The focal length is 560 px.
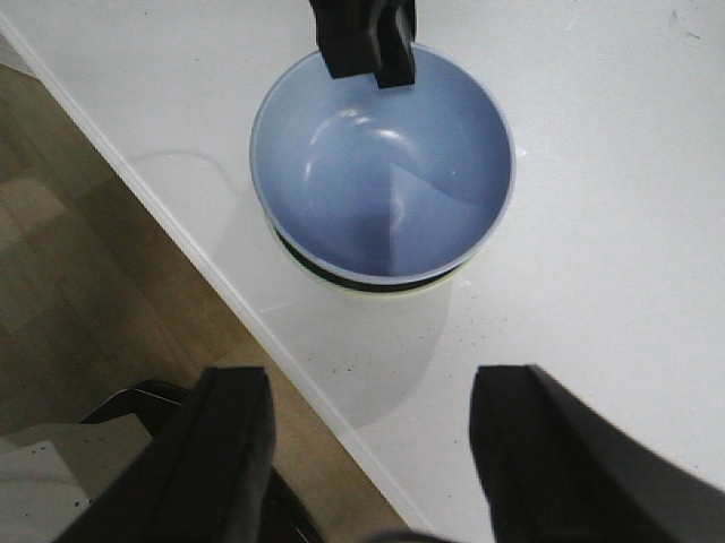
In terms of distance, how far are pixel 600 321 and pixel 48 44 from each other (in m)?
0.440

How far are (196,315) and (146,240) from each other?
0.202 meters

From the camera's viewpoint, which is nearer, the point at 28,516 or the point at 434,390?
the point at 434,390

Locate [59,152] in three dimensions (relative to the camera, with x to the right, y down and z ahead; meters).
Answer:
(-0.665, -0.236, 1.251)

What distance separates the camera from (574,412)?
0.091 metres

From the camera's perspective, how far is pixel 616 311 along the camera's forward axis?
35.3cm

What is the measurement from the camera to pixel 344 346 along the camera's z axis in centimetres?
34.3

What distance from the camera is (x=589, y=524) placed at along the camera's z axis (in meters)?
0.077

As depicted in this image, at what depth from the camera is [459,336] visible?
0.346 metres

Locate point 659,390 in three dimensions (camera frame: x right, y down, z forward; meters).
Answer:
(0.179, 0.079, 0.336)

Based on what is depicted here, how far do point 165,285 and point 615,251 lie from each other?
0.958 m

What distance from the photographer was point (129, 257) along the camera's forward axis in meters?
1.163

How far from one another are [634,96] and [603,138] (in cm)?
4.6

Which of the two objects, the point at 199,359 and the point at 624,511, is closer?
the point at 624,511

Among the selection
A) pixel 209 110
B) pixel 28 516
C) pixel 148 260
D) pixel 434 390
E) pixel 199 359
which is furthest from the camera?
pixel 148 260

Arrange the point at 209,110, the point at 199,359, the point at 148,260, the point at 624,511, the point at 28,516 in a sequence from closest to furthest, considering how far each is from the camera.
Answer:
the point at 624,511
the point at 209,110
the point at 28,516
the point at 199,359
the point at 148,260

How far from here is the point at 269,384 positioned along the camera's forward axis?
10.7 cm

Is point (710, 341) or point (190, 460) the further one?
point (710, 341)

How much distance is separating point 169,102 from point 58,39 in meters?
0.106

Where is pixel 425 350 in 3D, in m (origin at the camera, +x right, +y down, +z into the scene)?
(0.041, 0.056, 0.343)

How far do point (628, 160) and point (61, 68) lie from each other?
41.5cm

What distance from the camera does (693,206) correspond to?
1.252 ft

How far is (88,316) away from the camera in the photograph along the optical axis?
3.665 ft
